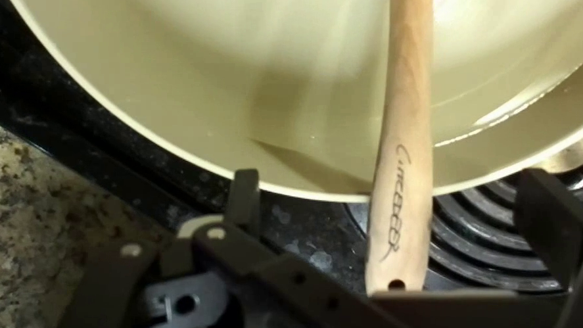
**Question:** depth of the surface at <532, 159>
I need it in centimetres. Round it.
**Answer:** Looks like 19 cm.

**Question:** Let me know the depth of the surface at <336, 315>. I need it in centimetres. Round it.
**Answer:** Looks like 8 cm.

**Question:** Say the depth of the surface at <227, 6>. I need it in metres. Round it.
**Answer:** Roughly 0.22 m from the viewpoint.

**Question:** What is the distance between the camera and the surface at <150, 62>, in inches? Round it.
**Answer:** 8 in, roughly.

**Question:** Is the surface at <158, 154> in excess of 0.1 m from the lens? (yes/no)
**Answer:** Yes.

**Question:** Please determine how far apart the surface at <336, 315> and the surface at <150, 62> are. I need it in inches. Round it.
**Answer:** About 6 in.

